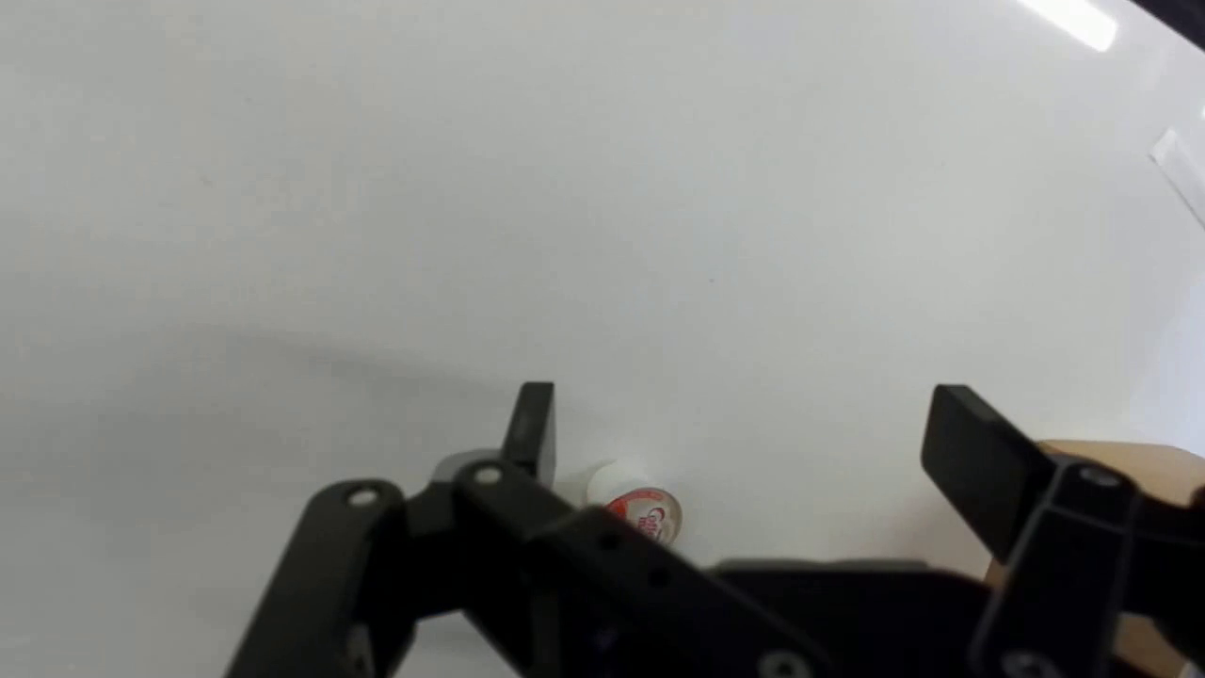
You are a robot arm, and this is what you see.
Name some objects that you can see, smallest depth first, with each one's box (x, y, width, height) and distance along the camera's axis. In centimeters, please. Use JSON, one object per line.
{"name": "white bottle", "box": [586, 460, 97, 85], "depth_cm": 27.0}
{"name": "brown cardboard box", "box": [986, 441, 219, 237], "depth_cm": 34.5}

